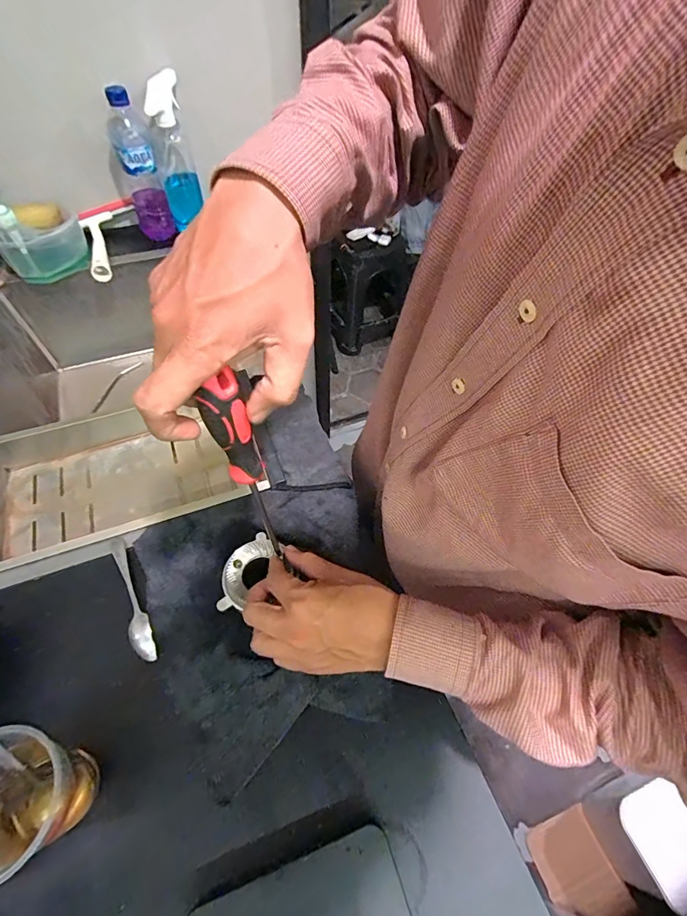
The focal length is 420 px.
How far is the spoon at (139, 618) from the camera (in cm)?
44.7
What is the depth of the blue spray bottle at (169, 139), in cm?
76.6
